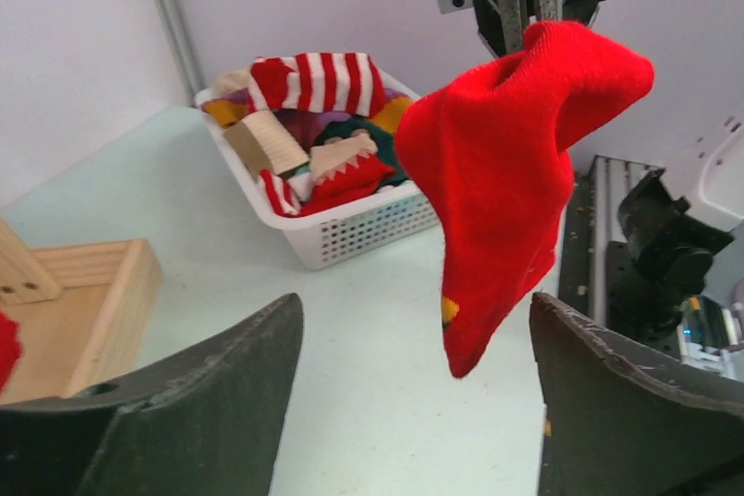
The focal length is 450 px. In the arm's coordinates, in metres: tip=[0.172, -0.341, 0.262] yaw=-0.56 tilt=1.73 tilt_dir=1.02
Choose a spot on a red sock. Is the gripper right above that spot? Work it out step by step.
Red sock: at (487, 133)
Spot straight below the gripper: (416, 302)
Error right in the picture ≈ 0.017 m
Error up in the picture ≈ -0.004 m
Picture right, in the arm's axes = (cos(yaw), sin(yaw)) = (cos(-0.56), sin(-0.56)) = (0.847, -0.531)
Picture up, in the arm's axes = (-sin(yaw), cos(yaw)) = (0.531, 0.847)
Move = error right × picture right + error up × picture up = 0.017 × (0.847, -0.531) + (-0.004) × (0.531, 0.847) = (0.012, -0.012) m
Goal = tip + move = (0.172, -0.341) + (0.012, -0.012) = (0.184, -0.353) m
Distance to move = √(0.012² + (-0.012)²) = 0.017 m
Lined up (within 0.02 m)? 0.017 < 0.02, so yes
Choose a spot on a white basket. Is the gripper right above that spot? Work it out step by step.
White basket: at (337, 233)
Spot straight below the gripper: (416, 302)
Error right in the picture ≈ -0.082 m
Error up in the picture ≈ 0.255 m
Picture right, in the arm's axes = (cos(yaw), sin(yaw)) = (cos(-0.56), sin(-0.56)) = (0.847, -0.531)
Picture up, in the arm's axes = (-sin(yaw), cos(yaw)) = (0.531, 0.847)
Move = error right × picture right + error up × picture up = -0.082 × (0.847, -0.531) + 0.255 × (0.531, 0.847) = (0.066, 0.260) m
Goal = tip + move = (0.172, -0.341) + (0.066, 0.260) = (0.238, -0.081) m
Distance to move = √(0.066² + 0.260²) = 0.268 m
Lined up (within 0.02 m)? 0.268 ≥ 0.02, so no
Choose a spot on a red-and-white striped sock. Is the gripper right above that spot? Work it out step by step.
Red-and-white striped sock: at (316, 83)
Spot straight below the gripper: (416, 302)
Error right in the picture ≈ -0.117 m
Error up in the picture ≈ 0.413 m
Picture right, in the arm's axes = (cos(yaw), sin(yaw)) = (cos(-0.56), sin(-0.56)) = (0.847, -0.531)
Picture up, in the arm's axes = (-sin(yaw), cos(yaw)) = (0.531, 0.847)
Move = error right × picture right + error up × picture up = -0.117 × (0.847, -0.531) + 0.413 × (0.531, 0.847) = (0.120, 0.412) m
Goal = tip + move = (0.172, -0.341) + (0.120, 0.412) = (0.292, 0.071) m
Distance to move = √(0.120² + 0.412²) = 0.429 m
Lined up (within 0.02 m)? 0.429 ≥ 0.02, so no
